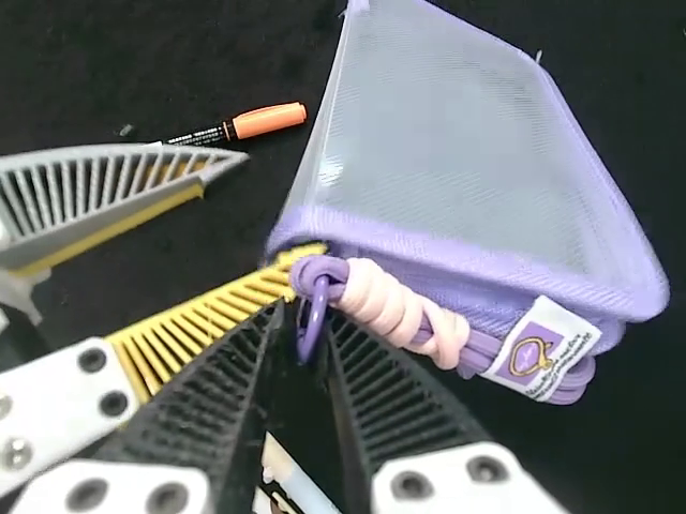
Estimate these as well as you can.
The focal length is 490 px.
please estimate depth for pixel (519, 412)
In cm, please.

24.7

From pixel (632, 38), how far is pixel (519, 412) (cm)?

24.4

camera to pixel (632, 38) distance pls
In cm, please.

30.7

Which of pixel (601, 72) and pixel (354, 420) is at the front, depth-wise?

pixel (354, 420)

How far from pixel (158, 310) is pixel (354, 420) (cm)?

19.1

Pixel (133, 180) further away than pixel (158, 310)?

Nope.

